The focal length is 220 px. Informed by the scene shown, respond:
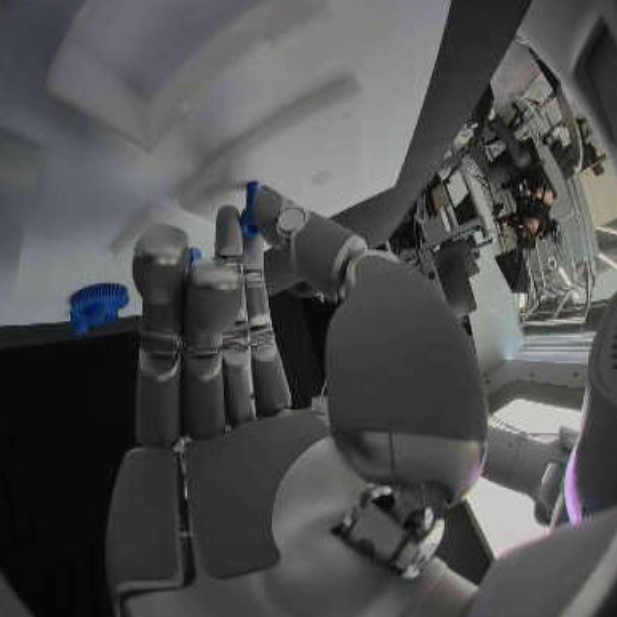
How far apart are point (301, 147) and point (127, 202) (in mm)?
104

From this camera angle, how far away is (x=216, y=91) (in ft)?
0.199

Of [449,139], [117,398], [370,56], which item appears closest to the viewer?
[370,56]

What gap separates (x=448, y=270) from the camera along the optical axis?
3.742 feet

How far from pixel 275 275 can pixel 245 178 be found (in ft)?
1.124

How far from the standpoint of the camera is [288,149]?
105 mm

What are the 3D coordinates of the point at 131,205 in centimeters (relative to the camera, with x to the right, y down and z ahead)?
(-10.1, -4.6, 9.0)

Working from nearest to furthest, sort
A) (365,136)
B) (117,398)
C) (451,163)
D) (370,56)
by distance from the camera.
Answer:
(370,56), (365,136), (117,398), (451,163)

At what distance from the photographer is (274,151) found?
102mm

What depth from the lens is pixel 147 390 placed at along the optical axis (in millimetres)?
65

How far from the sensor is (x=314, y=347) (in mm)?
3259

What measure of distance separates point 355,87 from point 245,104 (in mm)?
55

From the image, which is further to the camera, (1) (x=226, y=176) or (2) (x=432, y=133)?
(2) (x=432, y=133)

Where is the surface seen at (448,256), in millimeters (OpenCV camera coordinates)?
(860, -239, 1141)

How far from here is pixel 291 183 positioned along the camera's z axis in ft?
0.462

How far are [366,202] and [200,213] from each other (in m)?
0.204

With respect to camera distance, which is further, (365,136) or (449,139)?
(449,139)

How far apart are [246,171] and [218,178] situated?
17mm

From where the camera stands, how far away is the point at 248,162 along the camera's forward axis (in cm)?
10.2

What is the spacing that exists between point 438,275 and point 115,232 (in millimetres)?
1402

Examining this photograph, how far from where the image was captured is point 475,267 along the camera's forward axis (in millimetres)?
1126

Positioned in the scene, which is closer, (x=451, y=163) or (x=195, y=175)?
(x=195, y=175)

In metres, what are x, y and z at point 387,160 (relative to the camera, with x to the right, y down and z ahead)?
(0.073, -0.105, 0.167)
